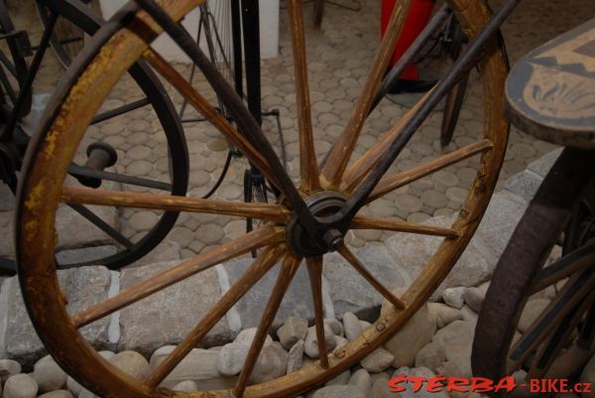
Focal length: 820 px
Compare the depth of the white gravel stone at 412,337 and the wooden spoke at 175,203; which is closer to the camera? The wooden spoke
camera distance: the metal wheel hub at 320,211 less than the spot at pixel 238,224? Yes
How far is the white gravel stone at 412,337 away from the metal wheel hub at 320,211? 37 cm
